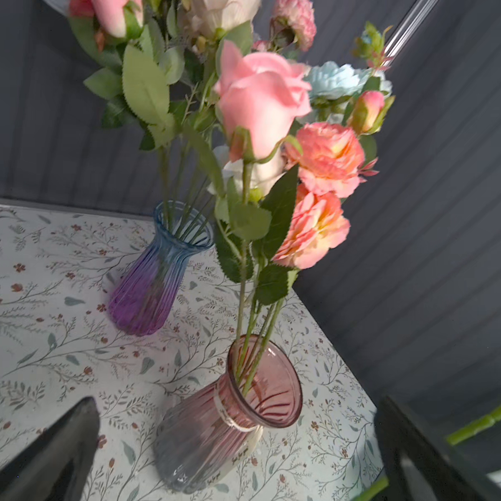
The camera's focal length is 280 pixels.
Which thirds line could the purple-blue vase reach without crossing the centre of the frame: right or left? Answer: left
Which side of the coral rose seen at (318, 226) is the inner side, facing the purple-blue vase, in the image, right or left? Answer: left
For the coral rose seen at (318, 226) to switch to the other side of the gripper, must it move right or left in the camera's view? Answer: left
